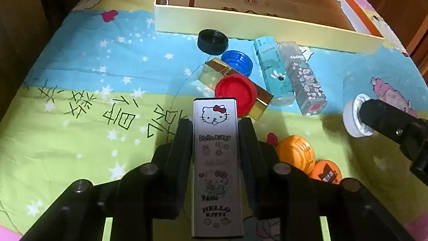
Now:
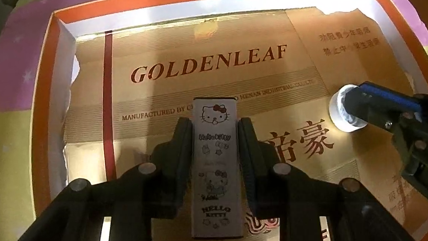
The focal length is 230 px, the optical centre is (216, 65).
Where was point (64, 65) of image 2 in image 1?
out of view
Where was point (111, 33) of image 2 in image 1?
out of view
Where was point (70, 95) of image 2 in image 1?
out of view
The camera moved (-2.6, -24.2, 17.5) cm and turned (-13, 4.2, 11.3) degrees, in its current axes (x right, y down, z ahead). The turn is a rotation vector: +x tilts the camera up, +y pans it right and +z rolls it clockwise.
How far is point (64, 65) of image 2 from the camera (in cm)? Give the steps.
Match in image 1: out of view, so can't triangulate
Estimated depth: about 13.6 cm
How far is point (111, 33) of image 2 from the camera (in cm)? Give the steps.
Match in image 1: out of view, so can't triangulate
Estimated depth: about 16.3 cm
